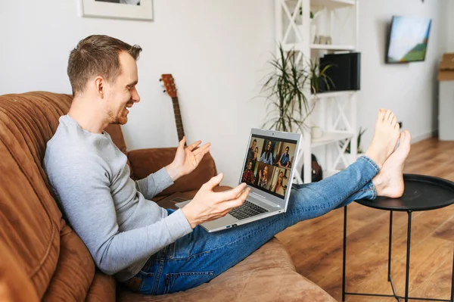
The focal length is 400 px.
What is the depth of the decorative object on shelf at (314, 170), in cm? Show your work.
Endpoints: (312, 153), (312, 182)
True size ≈ 24.3 cm
Size in the image = 182 - 153 = 29 px
Distance = focal length * true size / size in the image = 400 * 24.3 / 29 = 335.2 cm
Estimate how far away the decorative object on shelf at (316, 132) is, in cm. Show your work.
Endpoints: (314, 125), (314, 139)
True size ≈ 11.6 cm
Size in the image = 139 - 125 = 14 px
Distance = focal length * true size / size in the image = 400 * 11.6 / 14 = 331.4 cm
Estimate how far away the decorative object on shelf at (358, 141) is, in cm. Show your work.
Endpoints: (366, 128), (345, 152)
True size ≈ 32.9 cm
Size in the image = sqrt((366 - 345)^2 + (152 - 128)^2) = 32 px
Distance = focal length * true size / size in the image = 400 * 32.9 / 32 = 411.2 cm
